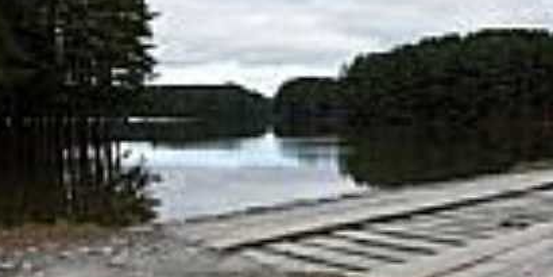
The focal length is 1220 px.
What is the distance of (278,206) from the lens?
57.0 ft

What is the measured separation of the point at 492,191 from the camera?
21.0m

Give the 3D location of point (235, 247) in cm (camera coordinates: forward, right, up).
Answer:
(1288, -44, -116)

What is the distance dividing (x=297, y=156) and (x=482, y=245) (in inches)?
2136

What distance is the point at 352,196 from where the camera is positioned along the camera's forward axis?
19.3 metres

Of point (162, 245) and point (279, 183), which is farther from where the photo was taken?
point (279, 183)

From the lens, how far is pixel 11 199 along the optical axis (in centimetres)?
3555

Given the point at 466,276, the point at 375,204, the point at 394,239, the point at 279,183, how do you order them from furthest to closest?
the point at 279,183, the point at 375,204, the point at 394,239, the point at 466,276

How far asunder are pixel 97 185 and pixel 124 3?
34.9 m

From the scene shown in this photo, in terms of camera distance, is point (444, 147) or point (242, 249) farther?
point (444, 147)

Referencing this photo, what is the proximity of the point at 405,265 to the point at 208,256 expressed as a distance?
1.99 metres

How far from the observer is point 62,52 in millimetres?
72849

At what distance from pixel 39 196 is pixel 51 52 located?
36.8 meters

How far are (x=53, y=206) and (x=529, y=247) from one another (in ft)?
69.9

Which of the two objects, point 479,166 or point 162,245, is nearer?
point 162,245

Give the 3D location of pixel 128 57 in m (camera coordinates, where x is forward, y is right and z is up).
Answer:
(76.91, -9.31, 5.10)

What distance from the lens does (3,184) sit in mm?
43275

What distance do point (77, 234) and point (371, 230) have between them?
3.65 meters

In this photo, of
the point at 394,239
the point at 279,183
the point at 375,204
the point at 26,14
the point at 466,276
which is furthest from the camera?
the point at 26,14

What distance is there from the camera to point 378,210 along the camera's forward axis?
1697 centimetres

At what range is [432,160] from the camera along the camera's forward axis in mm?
57584

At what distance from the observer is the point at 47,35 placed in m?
72.6

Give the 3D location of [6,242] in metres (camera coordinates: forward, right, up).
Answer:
(12.73, -2.82, -1.08)
